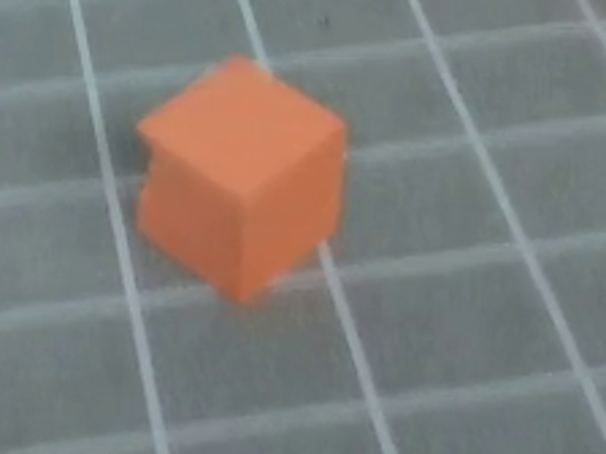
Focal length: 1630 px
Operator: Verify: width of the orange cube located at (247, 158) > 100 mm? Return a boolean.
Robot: false
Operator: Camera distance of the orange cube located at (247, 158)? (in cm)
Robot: Around 38.1 cm.
